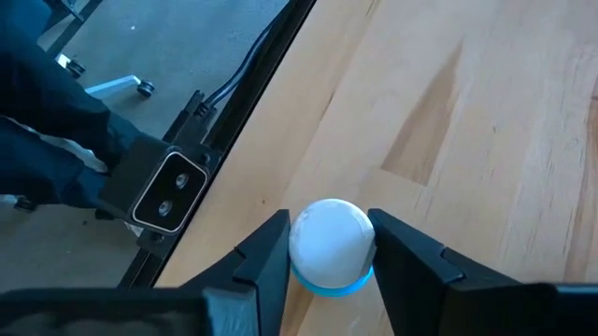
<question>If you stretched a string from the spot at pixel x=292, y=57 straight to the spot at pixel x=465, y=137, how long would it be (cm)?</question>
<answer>It comes to 14.0 centimeters.</answer>
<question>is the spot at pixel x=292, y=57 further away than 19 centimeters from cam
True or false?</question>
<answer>true</answer>
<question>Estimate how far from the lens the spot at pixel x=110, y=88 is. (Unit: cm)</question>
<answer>It's about 119.6 centimeters away.</answer>
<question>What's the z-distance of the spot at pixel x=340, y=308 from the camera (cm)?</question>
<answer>The depth is 17.5 centimeters.</answer>
